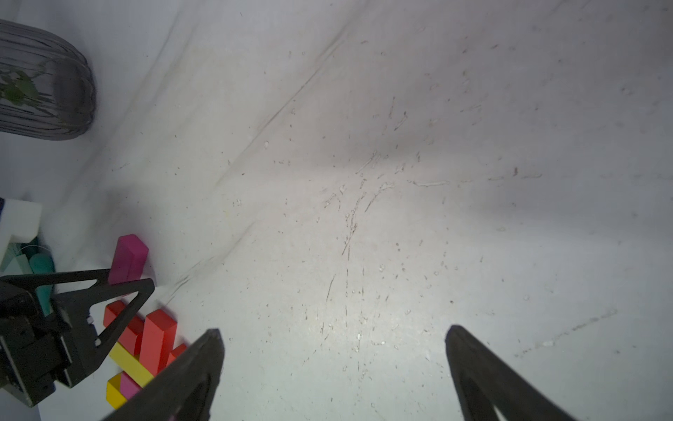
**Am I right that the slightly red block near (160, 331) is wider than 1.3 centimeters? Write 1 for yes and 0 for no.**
1

